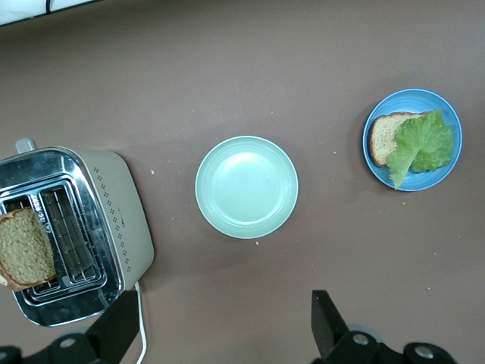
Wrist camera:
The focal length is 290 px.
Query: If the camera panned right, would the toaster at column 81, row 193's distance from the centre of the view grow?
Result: Yes.
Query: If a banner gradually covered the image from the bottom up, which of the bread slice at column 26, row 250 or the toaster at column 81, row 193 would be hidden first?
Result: The bread slice.
